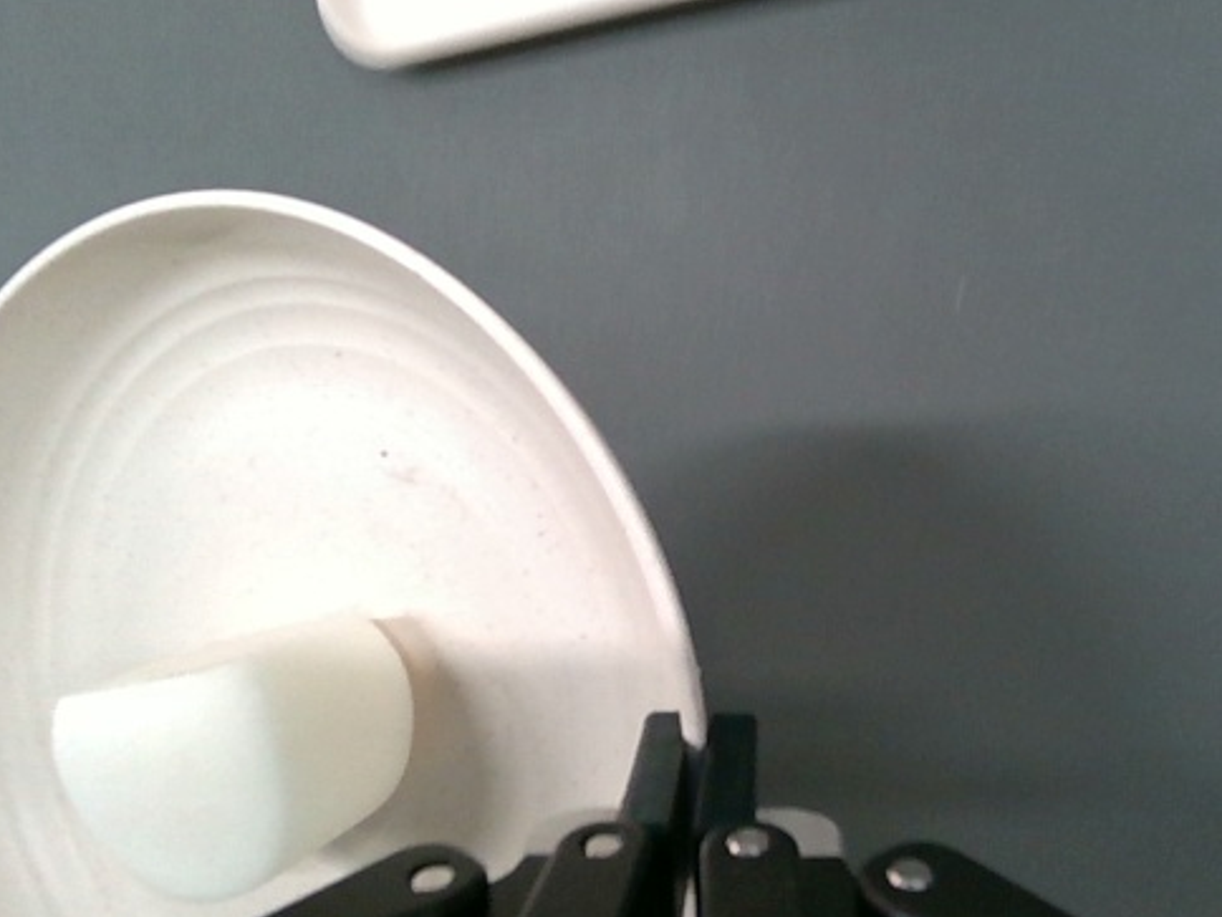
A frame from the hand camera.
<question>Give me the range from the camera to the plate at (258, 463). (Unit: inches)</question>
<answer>7.9in, roughly.</answer>
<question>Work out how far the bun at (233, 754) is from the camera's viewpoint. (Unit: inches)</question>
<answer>Roughly 6.2in from the viewpoint.</answer>
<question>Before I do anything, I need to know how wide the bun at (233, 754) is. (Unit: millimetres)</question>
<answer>37mm wide.</answer>
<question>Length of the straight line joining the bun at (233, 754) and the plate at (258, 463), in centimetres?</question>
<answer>It comes to 6.5cm.</answer>
